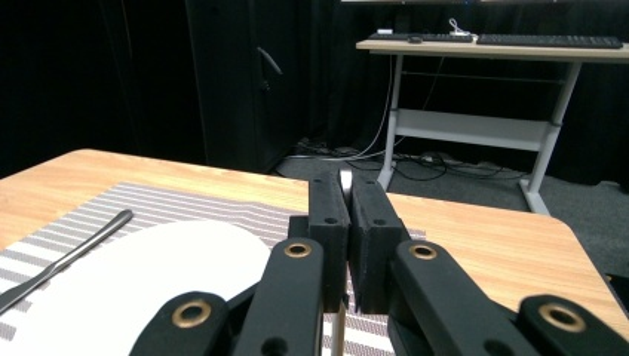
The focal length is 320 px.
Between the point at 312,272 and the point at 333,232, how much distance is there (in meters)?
0.016

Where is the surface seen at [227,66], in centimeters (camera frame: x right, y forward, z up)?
(-38.4, 143.5, 49.9)

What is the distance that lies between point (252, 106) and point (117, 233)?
1.192m

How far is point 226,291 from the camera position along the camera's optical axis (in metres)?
0.291

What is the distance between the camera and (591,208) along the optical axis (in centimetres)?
154.1

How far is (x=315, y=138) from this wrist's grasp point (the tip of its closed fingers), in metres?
2.116

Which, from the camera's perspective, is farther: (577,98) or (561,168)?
(561,168)

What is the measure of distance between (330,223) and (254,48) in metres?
1.471

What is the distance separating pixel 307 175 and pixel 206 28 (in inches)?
34.93

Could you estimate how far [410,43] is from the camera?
124.4 cm

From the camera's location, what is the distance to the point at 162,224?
1.291 feet

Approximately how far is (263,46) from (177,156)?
662 mm

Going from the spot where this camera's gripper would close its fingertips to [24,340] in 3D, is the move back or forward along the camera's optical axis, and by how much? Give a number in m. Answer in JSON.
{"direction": "forward", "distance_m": 0.126}

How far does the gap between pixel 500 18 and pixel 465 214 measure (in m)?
1.505

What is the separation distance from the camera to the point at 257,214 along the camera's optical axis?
409 millimetres

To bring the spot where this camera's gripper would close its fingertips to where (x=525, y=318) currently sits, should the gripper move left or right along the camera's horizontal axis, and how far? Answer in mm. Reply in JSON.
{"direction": "right", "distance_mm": 27}

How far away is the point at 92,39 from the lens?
123.3 cm

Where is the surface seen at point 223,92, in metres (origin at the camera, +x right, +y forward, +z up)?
(-0.417, 1.484, 0.393)

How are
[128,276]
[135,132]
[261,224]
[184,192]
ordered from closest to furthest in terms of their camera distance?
[128,276]
[261,224]
[184,192]
[135,132]

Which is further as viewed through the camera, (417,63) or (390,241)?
(417,63)

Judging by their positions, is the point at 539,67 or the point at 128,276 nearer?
the point at 128,276

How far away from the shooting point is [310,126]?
2.189m

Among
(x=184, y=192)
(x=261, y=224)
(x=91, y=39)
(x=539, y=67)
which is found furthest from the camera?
(x=539, y=67)

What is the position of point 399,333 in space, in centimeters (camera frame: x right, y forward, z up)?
(1.9, 7.0, -3.4)

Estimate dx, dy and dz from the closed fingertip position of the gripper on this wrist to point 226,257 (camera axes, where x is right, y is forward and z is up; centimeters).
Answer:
(-9.9, 21.8, -7.5)

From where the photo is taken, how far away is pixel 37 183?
1.626 feet

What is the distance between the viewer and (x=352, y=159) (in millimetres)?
2012
